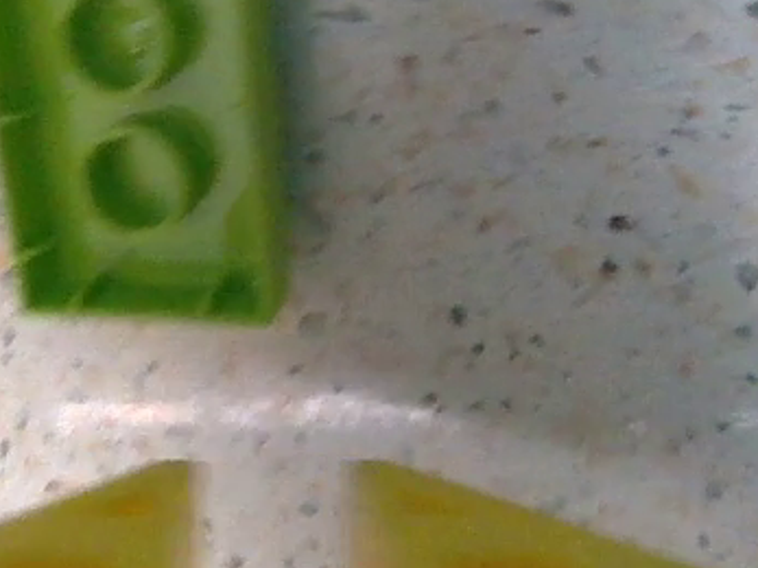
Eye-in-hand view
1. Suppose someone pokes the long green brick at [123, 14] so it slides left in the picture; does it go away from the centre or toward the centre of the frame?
away from the centre
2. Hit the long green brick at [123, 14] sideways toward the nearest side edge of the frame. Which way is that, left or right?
left
